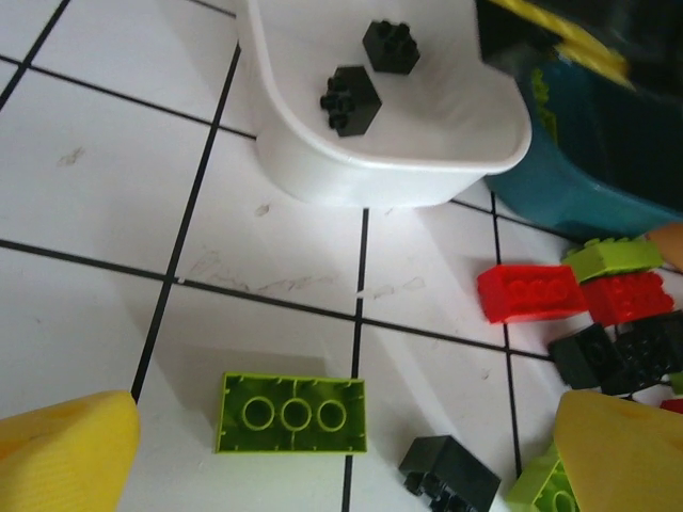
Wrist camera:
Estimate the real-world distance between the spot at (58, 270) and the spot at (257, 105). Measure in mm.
130 millimetres.
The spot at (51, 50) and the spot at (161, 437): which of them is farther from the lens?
The spot at (51, 50).
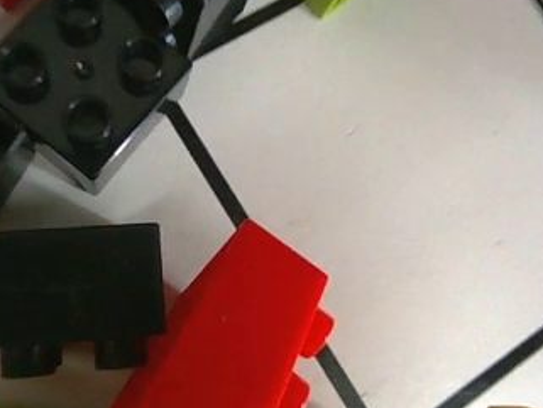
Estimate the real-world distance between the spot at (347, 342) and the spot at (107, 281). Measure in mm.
63 millimetres.
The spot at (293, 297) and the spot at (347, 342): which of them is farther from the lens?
The spot at (347, 342).
